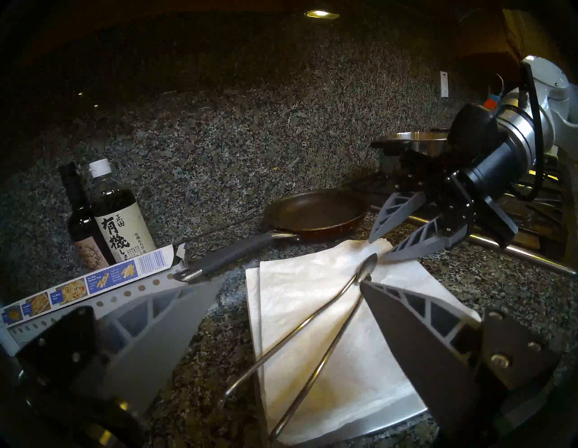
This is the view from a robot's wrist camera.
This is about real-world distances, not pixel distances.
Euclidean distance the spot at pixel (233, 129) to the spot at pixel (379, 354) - 463 mm.
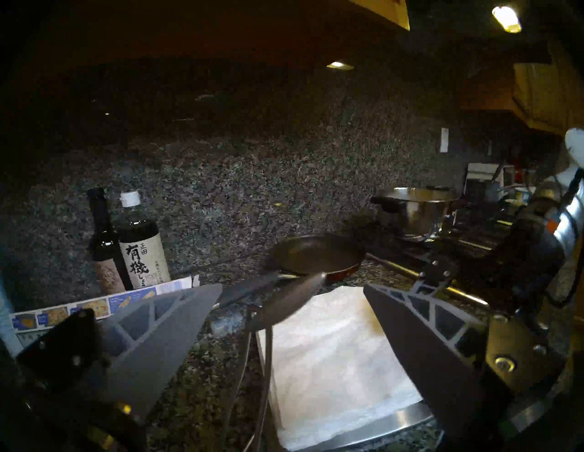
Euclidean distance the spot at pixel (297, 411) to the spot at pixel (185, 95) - 531 mm.
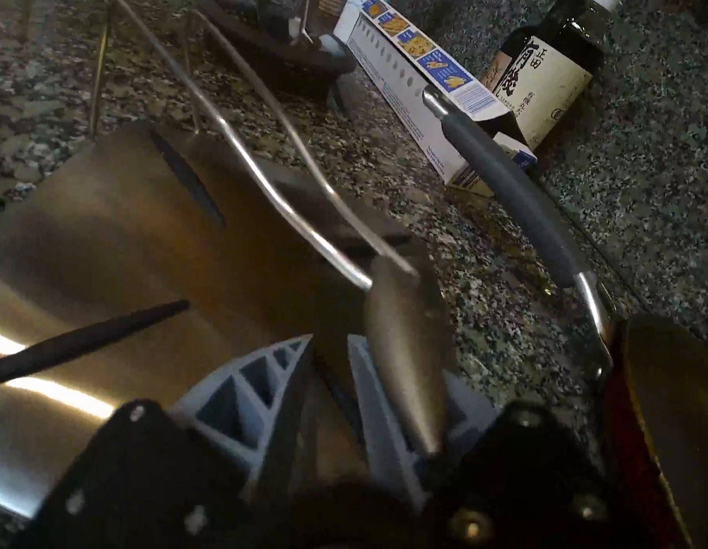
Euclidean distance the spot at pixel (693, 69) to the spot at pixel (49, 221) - 491 mm.
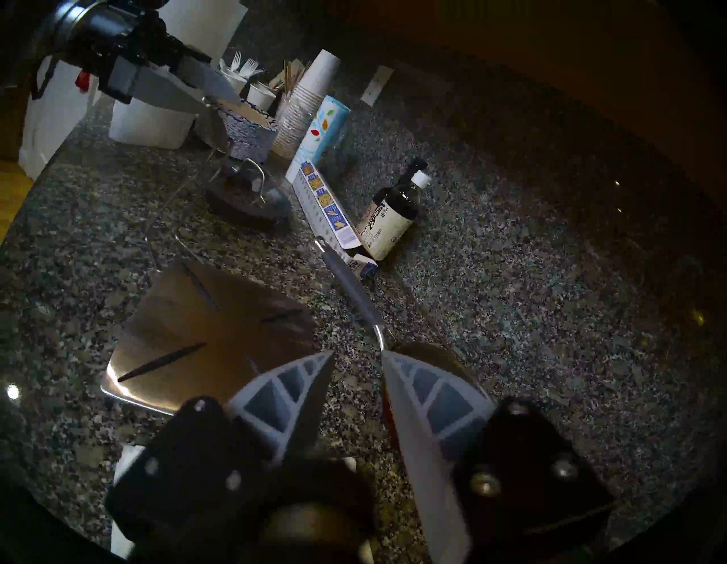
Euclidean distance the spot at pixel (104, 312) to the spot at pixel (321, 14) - 1165 mm.
